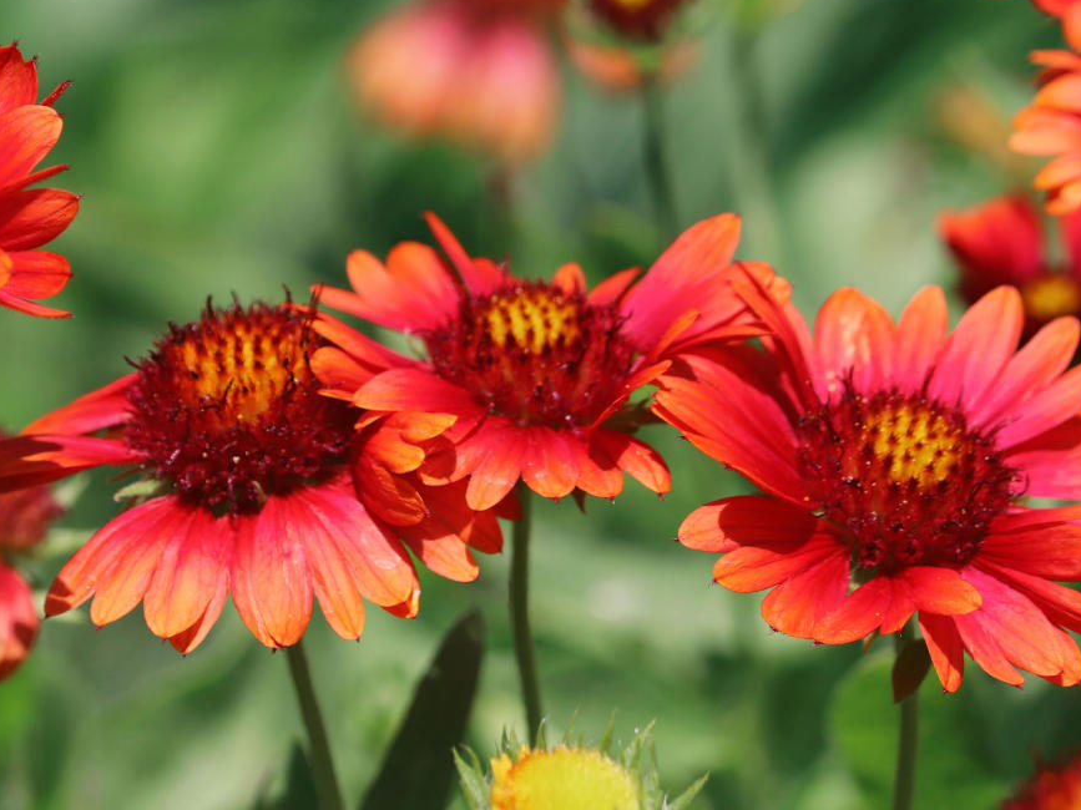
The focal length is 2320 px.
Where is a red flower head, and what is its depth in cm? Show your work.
Pixel: (528, 357)
Endpoints: (318, 375), (752, 330)
Apparent span = sqrt((752 - 318)**2 + (375 - 330)**2) = 436 px
Actual span ~ 5.9 cm
Distance from the camera = focal length * actual span / apparent span = 2320 * 5.9 / 436 = 31.4 cm
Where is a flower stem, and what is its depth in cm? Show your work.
Pixel: (524, 614)
Endpoints: (519, 485), (531, 742)
Apparent span = sqrt((531 - 519)**2 + (742 - 485)**2) = 257 px
Actual span ~ 3.4 cm
Distance from the camera = focal length * actual span / apparent span = 2320 * 3.4 / 257 = 30.7 cm
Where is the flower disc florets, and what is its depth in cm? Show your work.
Pixel: (237, 408)
Endpoints: (132, 405), (352, 413)
Apparent span = sqrt((352 - 132)**2 + (413 - 405)**2) = 220 px
Actual span ~ 2.9 cm
Distance from the camera = focal length * actual span / apparent span = 2320 * 2.9 / 220 = 30.6 cm
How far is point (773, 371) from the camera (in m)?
0.315
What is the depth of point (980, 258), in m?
0.404
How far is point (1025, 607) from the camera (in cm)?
28.4
